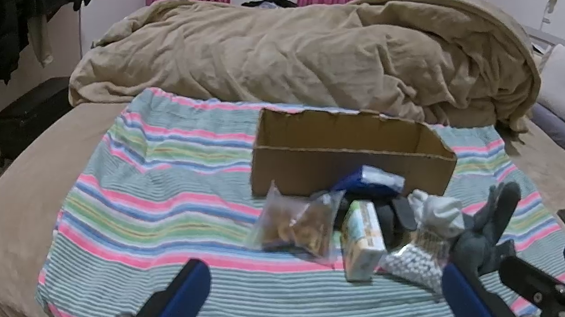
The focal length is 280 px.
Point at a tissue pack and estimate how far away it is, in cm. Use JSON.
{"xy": [362, 244], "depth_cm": 22.7}
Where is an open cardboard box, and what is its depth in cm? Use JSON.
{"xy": [353, 152], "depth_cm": 30.7}
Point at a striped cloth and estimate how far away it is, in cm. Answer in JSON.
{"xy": [190, 209], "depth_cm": 28.3}
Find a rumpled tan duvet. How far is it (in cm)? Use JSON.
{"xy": [326, 46], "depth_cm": 53.4}
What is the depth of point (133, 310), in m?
0.19
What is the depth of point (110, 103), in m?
0.52
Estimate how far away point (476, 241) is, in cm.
25.4
